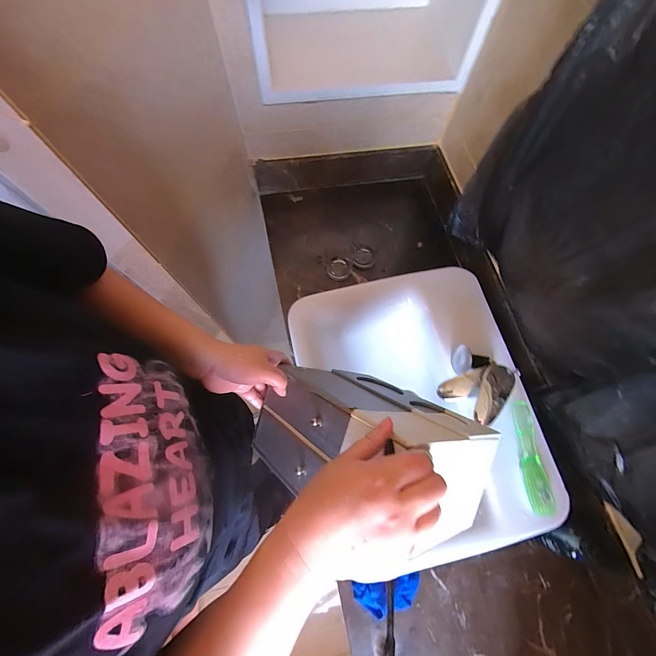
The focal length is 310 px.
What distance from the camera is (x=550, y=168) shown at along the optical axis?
48.6 centimetres

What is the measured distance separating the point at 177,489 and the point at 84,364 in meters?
0.11

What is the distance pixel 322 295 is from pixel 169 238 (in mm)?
335

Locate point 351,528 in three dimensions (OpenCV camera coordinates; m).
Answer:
(0.017, 0.150, 0.231)

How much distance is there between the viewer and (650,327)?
1.240 ft

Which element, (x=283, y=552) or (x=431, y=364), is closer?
(x=283, y=552)

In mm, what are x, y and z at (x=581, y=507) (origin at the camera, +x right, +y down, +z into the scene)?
(500, 354, 611)

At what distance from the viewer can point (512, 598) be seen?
0.60 m

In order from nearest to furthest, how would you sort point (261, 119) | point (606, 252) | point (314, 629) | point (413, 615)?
point (606, 252)
point (413, 615)
point (261, 119)
point (314, 629)

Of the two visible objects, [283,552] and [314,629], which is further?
[314,629]

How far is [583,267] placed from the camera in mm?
463

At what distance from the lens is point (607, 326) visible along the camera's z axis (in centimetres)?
43.6

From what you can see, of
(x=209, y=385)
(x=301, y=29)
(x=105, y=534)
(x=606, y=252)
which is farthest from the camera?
(x=301, y=29)

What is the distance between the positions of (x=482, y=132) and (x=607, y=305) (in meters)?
0.49

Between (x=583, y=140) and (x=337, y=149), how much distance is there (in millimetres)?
523

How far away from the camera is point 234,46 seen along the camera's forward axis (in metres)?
0.58

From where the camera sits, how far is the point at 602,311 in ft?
1.44

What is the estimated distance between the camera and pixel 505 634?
58.6 cm

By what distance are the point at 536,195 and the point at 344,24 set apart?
0.62 meters

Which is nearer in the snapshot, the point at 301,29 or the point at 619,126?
the point at 619,126

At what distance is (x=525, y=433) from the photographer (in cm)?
57.1

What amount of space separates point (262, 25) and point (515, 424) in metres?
1.02

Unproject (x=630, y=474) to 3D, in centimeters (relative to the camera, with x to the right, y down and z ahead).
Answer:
(42.8, 20.7, 43.9)
